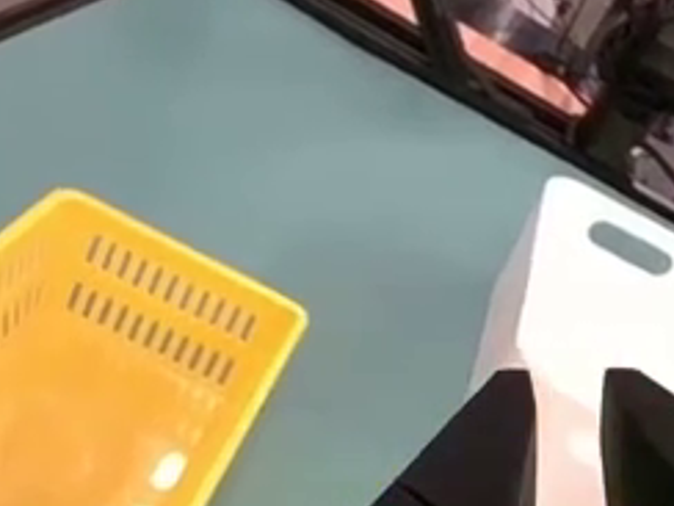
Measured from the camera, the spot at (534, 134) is 0.70 m away.
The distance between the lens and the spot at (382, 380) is 0.44 m.
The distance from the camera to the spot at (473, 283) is 0.53 m.
